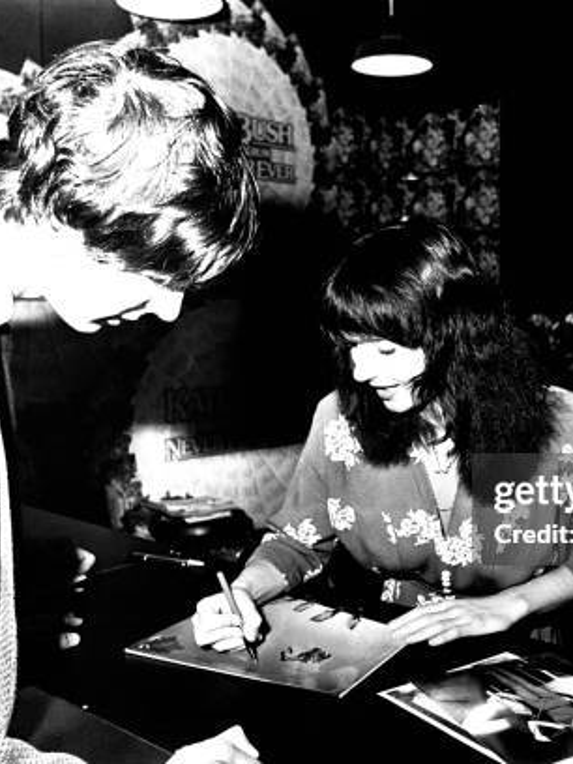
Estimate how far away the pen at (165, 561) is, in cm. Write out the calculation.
Edge pixels: (133, 554), (206, 565)
True size parallel to the image plane ≈ 18.5 cm
Size in the image = √((206 - 133)² + (565 - 554)²) = 74 px
Focal length ≈ 800 px
Depth = focal length · true size / size in the image = 800 · 18.5 / 74 = 200.0 cm
